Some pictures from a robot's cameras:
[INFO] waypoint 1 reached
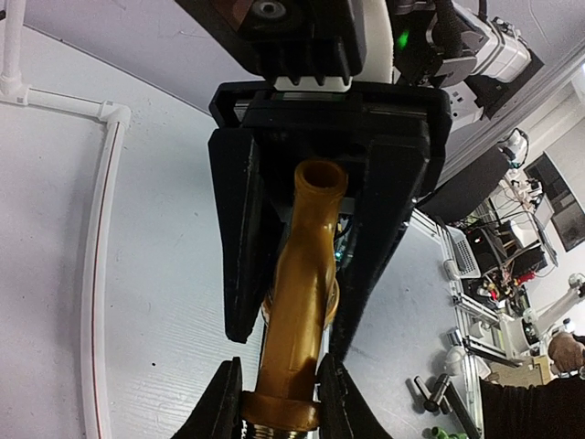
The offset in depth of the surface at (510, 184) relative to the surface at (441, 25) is two hundred one centimetres.
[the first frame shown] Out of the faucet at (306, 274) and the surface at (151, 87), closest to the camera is the faucet at (306, 274).
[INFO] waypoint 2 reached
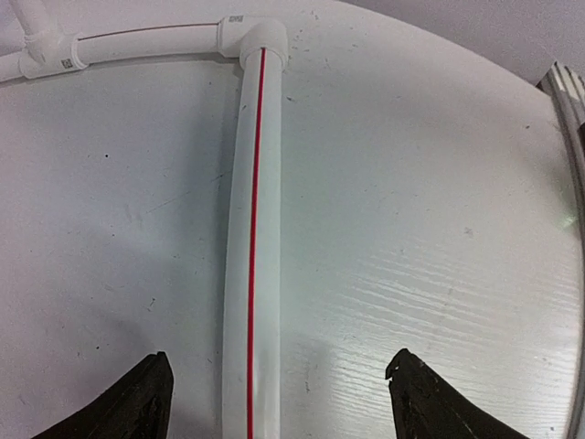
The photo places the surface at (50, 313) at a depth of fourteen centimetres.
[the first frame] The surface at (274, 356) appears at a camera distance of nine centimetres.
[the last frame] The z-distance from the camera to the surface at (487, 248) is seventeen centimetres.
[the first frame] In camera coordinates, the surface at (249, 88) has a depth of thirteen centimetres.
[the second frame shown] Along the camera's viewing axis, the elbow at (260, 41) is nineteen centimetres out.
